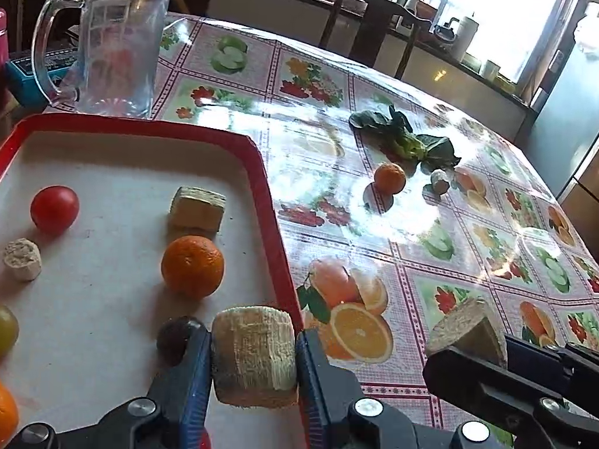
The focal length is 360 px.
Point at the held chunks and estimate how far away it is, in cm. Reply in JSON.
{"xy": [253, 357], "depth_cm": 10.5}
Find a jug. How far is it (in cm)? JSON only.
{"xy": [115, 46], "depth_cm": 25.4}
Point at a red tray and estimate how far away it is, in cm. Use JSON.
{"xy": [266, 191], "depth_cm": 26.1}
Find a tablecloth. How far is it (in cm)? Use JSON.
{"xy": [388, 238], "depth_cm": 30.9}
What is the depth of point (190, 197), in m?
0.232
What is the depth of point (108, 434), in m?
0.068
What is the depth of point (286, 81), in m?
0.456
